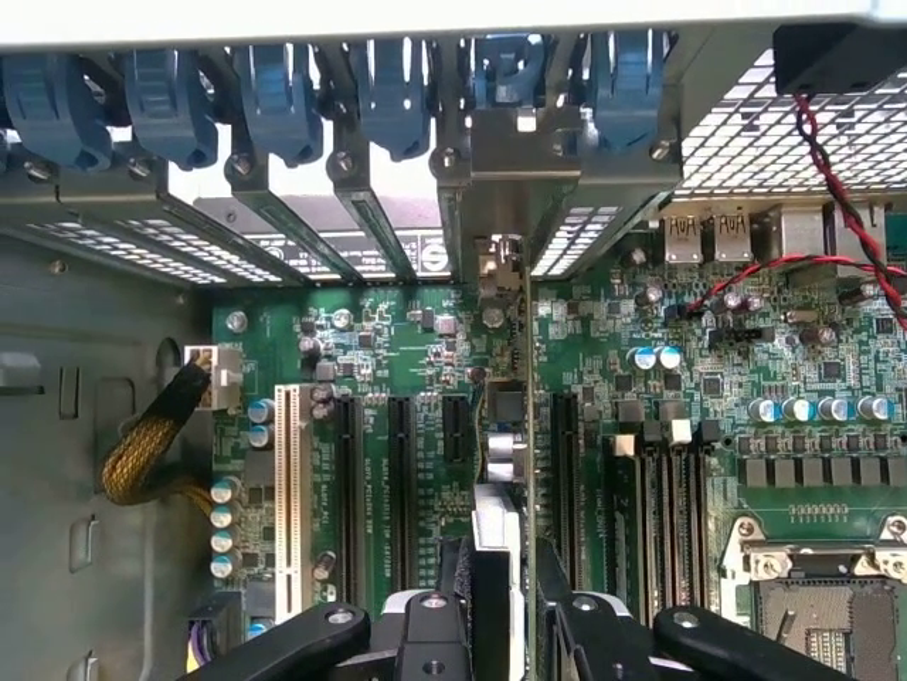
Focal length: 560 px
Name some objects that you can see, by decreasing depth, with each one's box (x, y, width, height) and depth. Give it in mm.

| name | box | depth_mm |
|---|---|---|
| green motherboard | [214, 260, 693, 420] | 195 |
| blue plastic latch | [473, 34, 73, 75] | 99 |
| blue plastic latch | [234, 44, 89, 123] | 96 |
| blue plastic latch | [125, 50, 93, 120] | 95 |
| blue plastic latch | [3, 54, 109, 118] | 95 |
| blue plastic latch | [587, 30, 78, 122] | 94 |
| blue plastic latch | [350, 38, 79, 124] | 93 |

